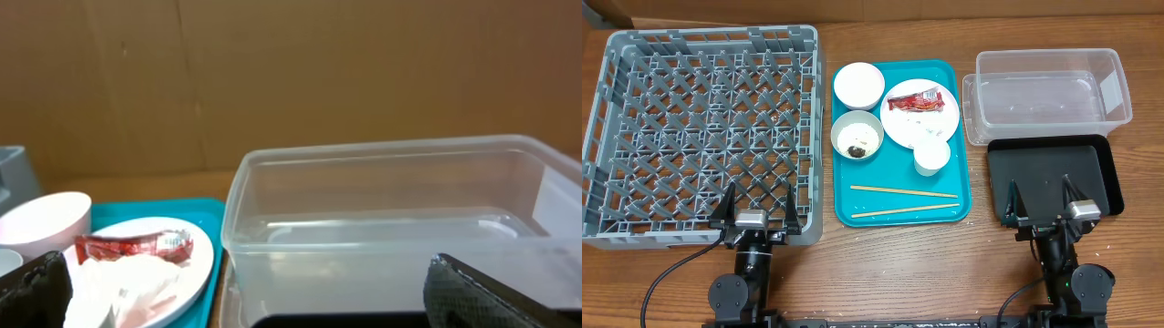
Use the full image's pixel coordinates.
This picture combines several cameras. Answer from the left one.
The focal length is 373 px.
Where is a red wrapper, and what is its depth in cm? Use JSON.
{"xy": [135, 246], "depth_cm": 43.0}
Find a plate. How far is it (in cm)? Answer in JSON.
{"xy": [191, 268], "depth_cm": 40.6}
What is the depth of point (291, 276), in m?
0.302
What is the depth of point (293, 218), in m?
0.465
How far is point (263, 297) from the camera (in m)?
0.320
